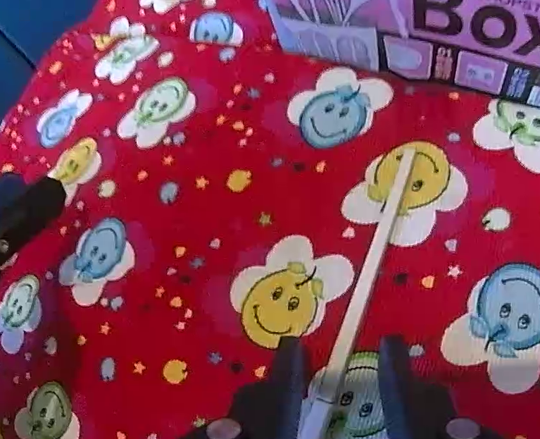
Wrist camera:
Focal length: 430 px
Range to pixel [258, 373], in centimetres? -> 13 centimetres
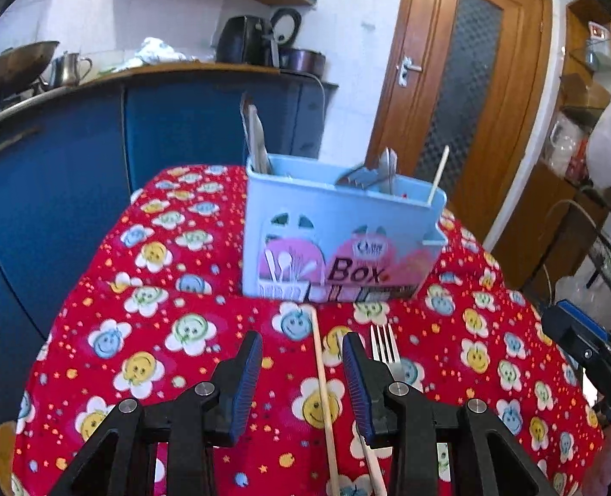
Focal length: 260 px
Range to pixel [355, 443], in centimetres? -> 13 centimetres
